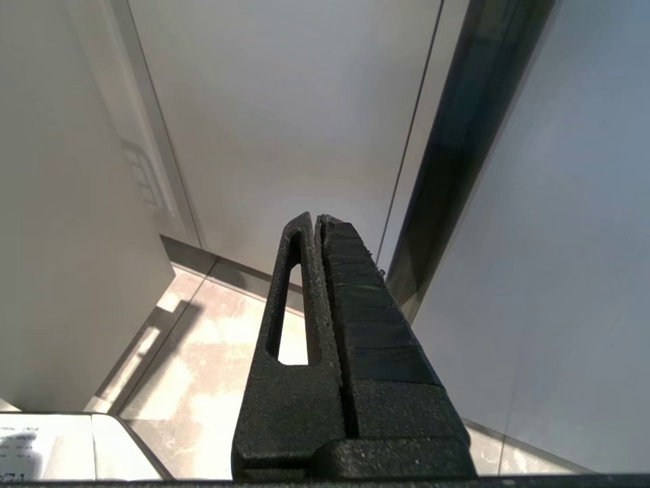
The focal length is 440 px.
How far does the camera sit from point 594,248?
379mm

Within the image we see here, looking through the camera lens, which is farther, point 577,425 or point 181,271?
point 181,271

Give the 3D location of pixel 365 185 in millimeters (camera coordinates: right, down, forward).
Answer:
(47, -70, 527)

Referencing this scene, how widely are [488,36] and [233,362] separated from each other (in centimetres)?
63.9

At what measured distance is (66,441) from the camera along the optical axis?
0.469 m

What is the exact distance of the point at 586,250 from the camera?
0.383 m

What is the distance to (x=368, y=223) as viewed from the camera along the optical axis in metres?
0.577

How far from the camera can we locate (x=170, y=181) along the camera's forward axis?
0.657 metres

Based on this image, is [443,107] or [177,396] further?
[177,396]

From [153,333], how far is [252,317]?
18.9 cm

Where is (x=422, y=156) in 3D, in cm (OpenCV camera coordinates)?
(10.1, -9.2, 47.0)

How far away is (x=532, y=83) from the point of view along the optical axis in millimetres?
294

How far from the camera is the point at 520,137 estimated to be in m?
0.327

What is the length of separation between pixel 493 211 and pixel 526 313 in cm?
14.7

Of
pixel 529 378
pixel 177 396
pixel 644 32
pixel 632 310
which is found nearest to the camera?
pixel 644 32

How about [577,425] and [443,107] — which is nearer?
[443,107]

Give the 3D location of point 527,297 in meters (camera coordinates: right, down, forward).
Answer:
(0.201, 0.054, 0.453)

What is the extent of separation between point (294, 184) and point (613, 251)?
1.129ft

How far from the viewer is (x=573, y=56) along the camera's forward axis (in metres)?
0.275

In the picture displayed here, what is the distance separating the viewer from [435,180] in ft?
1.617

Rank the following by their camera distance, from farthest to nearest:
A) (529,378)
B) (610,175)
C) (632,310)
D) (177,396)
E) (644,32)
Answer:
(177,396), (529,378), (632,310), (610,175), (644,32)

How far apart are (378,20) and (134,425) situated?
27.26 inches

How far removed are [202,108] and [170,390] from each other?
0.490 metres
